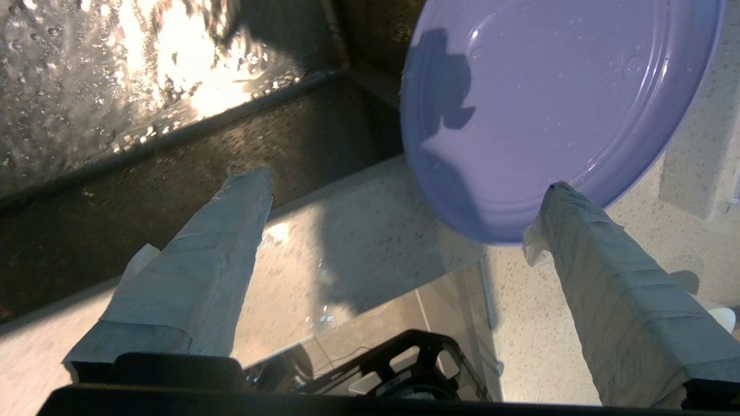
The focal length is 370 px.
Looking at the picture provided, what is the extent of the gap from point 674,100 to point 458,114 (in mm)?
135

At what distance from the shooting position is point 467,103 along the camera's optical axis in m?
0.211

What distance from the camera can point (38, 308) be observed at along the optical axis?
8.45 inches

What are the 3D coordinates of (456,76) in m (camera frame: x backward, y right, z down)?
(-0.204, 0.046, -0.073)

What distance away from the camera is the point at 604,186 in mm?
241

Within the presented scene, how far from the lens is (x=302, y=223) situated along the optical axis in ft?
0.746

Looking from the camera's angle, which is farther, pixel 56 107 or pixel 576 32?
pixel 56 107

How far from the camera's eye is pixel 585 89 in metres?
0.224

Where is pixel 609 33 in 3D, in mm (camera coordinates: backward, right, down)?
(-213, 136, -101)

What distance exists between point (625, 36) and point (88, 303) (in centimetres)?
33.9

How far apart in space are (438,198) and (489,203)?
0.145 feet

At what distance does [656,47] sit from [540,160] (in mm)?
91

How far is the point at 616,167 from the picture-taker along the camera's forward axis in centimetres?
24.0

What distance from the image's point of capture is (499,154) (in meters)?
0.229

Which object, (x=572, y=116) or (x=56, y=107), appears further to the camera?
(x=56, y=107)

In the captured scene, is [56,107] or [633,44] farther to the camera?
[56,107]

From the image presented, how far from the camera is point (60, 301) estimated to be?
8.31 inches
